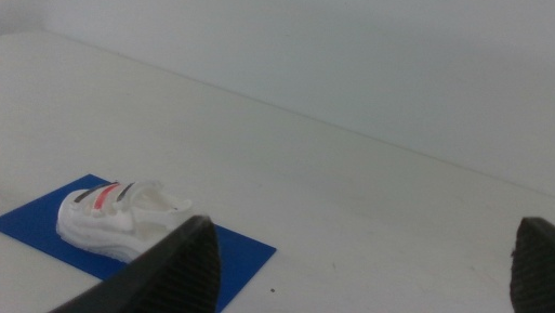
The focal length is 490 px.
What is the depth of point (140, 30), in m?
0.779
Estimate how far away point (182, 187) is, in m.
0.471
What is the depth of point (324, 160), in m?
0.592
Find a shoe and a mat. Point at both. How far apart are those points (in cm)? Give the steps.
Shoe: at (114, 216), depth ~ 35.5 cm
Mat: at (240, 255), depth ~ 39.8 cm
Offset in the image plane ~ 9.2 cm
Depth offset = 39.8 - 35.5 = 4.3 cm
Straight-line distance = sqrt(offset in the image plane**2 + depth offset**2) = sqrt(9.2**2 + 4.3**2) = 10.2 cm
